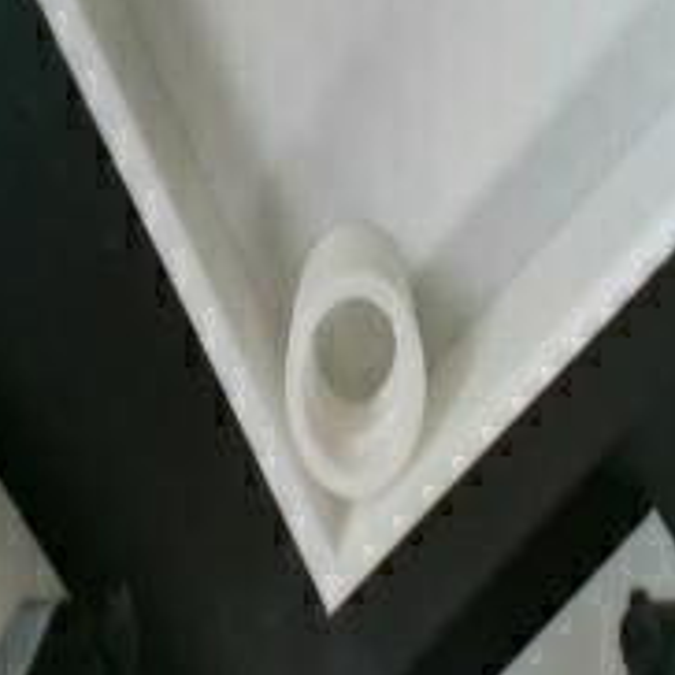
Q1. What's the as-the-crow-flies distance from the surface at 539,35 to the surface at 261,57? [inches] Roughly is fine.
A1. 3 in

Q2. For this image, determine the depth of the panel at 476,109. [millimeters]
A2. 152 mm

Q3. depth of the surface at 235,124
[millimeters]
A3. 152 mm

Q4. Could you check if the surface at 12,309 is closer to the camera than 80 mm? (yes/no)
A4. no

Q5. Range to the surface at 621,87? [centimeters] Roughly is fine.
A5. 15 cm

